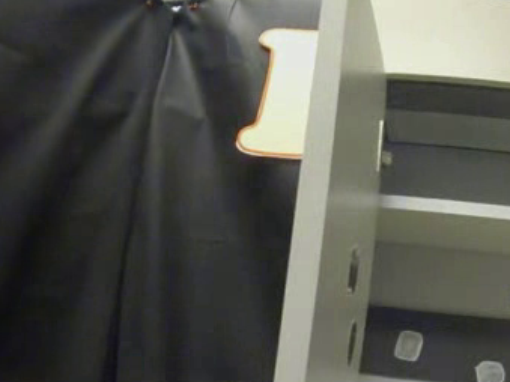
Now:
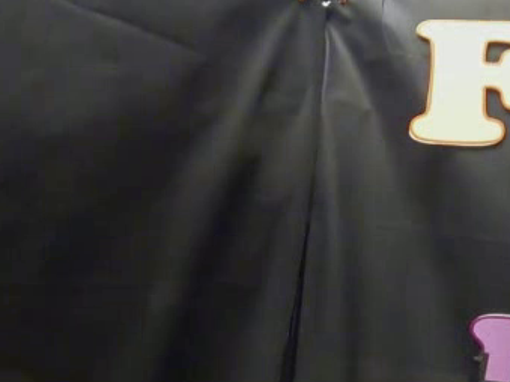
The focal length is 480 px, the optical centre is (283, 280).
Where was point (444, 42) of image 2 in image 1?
[284, 52]
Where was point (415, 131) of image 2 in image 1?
[243, 142]
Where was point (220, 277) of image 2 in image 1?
[28, 289]
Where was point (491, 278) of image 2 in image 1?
hidden
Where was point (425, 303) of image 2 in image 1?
[244, 317]
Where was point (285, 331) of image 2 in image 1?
[97, 346]
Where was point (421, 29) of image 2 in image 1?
[265, 38]
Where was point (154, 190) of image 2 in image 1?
out of view
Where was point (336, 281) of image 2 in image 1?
[152, 295]
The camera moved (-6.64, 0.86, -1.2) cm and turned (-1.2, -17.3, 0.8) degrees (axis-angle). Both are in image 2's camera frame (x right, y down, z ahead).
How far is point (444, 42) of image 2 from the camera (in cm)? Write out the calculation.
Same point in image 1: (284, 52)
Lens distortion: too large to triangulate
Estimated depth: about 74.4 cm
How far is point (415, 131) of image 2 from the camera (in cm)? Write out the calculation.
Same point in image 1: (243, 142)
Lens distortion: too large to triangulate
Estimated depth: about 77.2 cm
